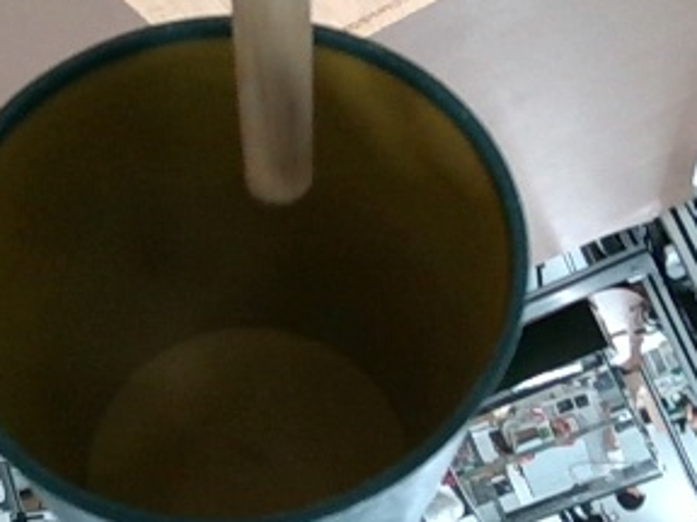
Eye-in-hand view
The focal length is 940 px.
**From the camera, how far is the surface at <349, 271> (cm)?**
18.5 cm

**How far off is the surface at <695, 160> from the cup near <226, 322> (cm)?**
131.1 cm

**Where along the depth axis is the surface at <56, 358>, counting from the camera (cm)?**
17.0 cm

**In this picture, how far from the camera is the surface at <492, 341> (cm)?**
14.0 cm

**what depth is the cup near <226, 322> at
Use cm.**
20.5 cm

